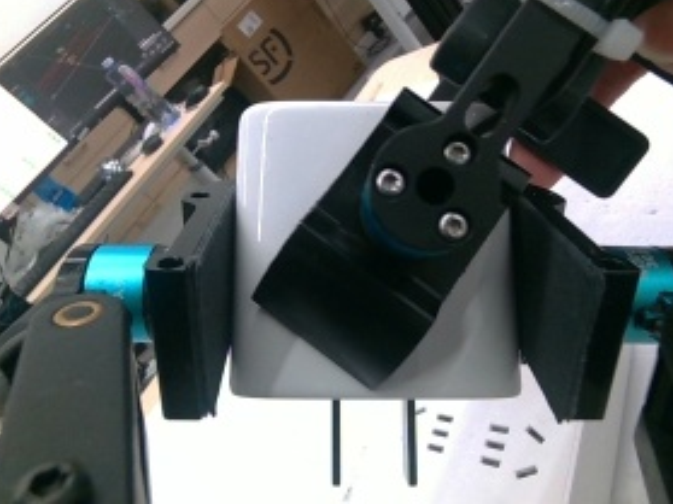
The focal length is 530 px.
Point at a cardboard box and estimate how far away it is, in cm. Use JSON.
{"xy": [300, 63], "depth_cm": 264.4}
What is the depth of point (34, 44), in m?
1.593
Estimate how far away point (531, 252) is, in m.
0.082
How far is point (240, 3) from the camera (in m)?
2.633
